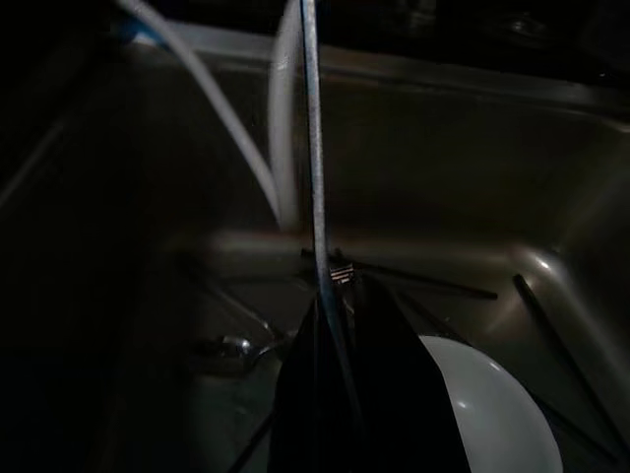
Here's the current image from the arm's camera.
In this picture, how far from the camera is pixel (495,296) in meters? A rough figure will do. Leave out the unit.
0.43
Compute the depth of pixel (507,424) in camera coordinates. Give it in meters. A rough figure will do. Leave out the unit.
0.26
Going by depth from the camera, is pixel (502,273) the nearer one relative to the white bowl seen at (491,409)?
no
